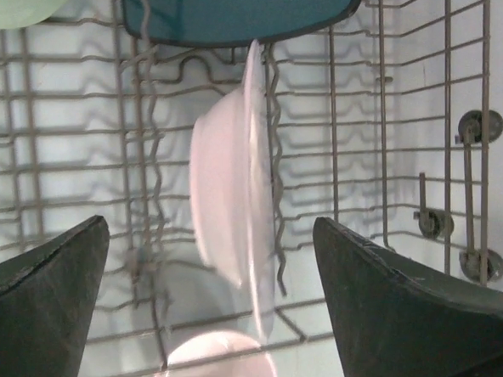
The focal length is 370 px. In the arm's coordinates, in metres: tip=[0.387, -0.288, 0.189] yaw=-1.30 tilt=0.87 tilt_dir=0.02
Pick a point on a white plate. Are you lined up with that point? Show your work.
White plate: at (230, 174)
Going straight down, the gripper lands at: (153, 193)
Error right in the image ~ 0.017 m
Error up in the image ~ 0.020 m
Image right, in the arm's axes = (cos(yaw), sin(yaw)) = (cos(-1.30), sin(-1.30)) = (0.267, -0.964)
Image up, in the arm's axes = (-sin(yaw), cos(yaw)) = (0.964, 0.267)
Move = error right * image right + error up * image up = 0.017 * (0.267, -0.964) + 0.020 * (0.964, 0.267) = (0.024, -0.011) m
Target = tip + move = (0.387, -0.288) + (0.024, -0.011) = (0.411, -0.299) m
Distance to move = sqrt(0.024**2 + (-0.011)**2) = 0.026 m
Lined up (within 0.02 m)? 0.026 >= 0.02, so no
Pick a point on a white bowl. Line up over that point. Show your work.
White bowl: at (247, 369)
Going straight down, the gripper lands at: (153, 193)
Error right in the image ~ 0.082 m
Error up in the image ~ -0.163 m
Image right, in the arm's axes = (cos(yaw), sin(yaw)) = (cos(-1.30), sin(-1.30)) = (0.267, -0.964)
Image up, in the arm's axes = (-sin(yaw), cos(yaw)) = (0.964, 0.267)
Move = error right * image right + error up * image up = 0.082 * (0.267, -0.964) + (-0.163) * (0.964, 0.267) = (-0.135, -0.123) m
Target = tip + move = (0.387, -0.288) + (-0.135, -0.123) = (0.252, -0.411) m
Distance to move = sqrt((-0.135)**2 + (-0.123)**2) = 0.183 m
Lined up to begin with (within 0.02 m)? 0.183 >= 0.02, so no
